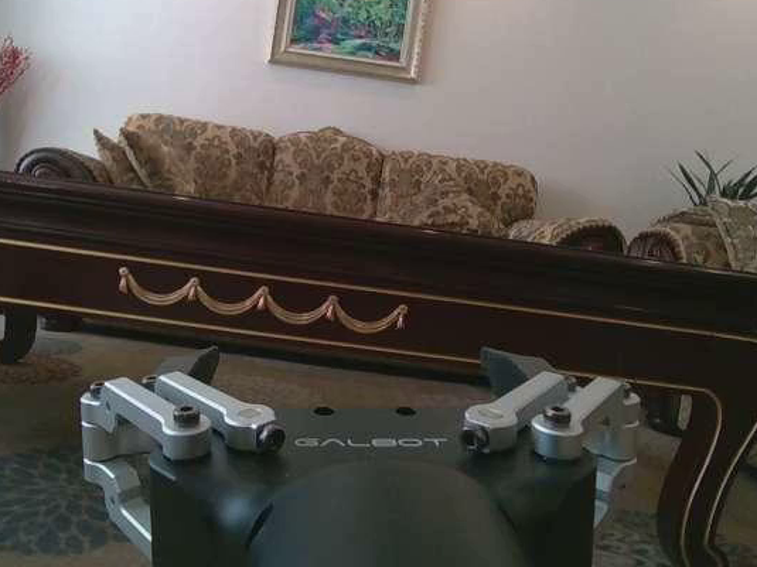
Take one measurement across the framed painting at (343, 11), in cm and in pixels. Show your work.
Physical size ~ 78.2 cm
Edge pixels: (280, 2), (425, 23)
Size in the image = sqrt((425 - 280)**2 + (23 - 2)**2) = 147 px
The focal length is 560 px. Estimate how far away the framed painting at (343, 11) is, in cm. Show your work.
Distance = focal length * physical size / size in the image = 560 * 78.2 / 147 = 297.9 cm
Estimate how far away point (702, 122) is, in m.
2.950
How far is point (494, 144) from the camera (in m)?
2.941
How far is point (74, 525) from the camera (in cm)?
81.7
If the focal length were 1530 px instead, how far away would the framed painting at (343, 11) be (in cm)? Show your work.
Distance = focal length * physical size / size in the image = 1530 * 78.2 / 147 = 813.9 cm
